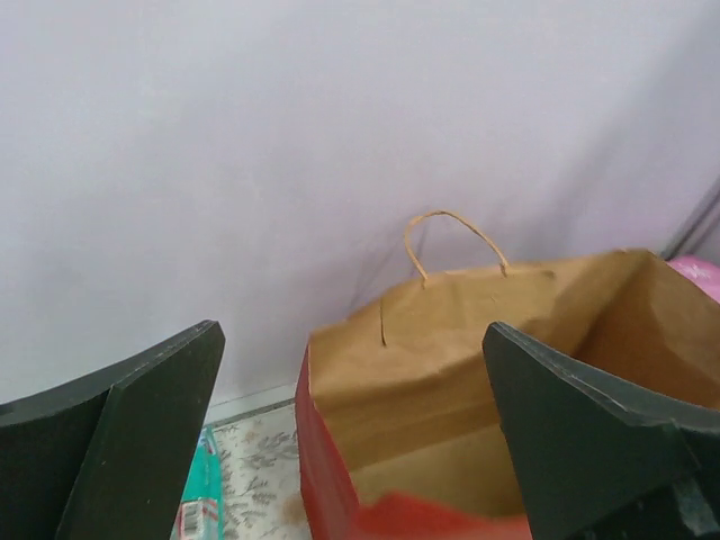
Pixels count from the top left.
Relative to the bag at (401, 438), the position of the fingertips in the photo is higher.
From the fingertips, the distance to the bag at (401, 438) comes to 14.0 inches.
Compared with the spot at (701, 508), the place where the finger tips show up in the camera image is higher.
